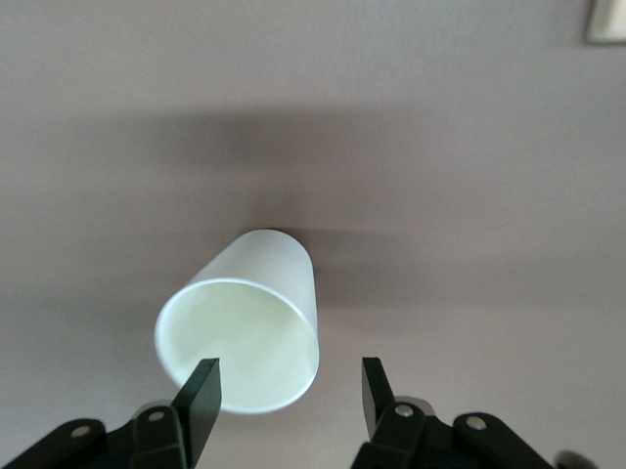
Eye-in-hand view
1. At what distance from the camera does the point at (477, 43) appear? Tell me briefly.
The point at (477, 43) sits 0.185 m from the camera.
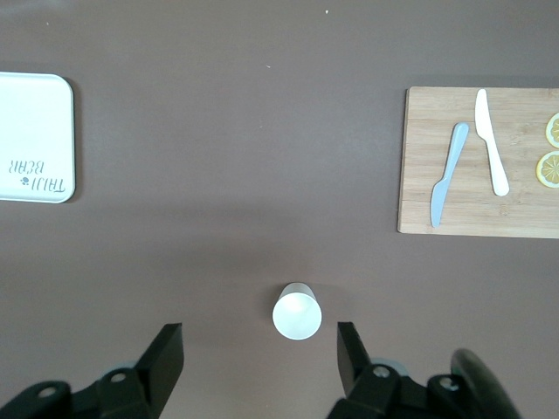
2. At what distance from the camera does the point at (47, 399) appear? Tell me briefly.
The point at (47, 399) sits 0.097 m from the camera.
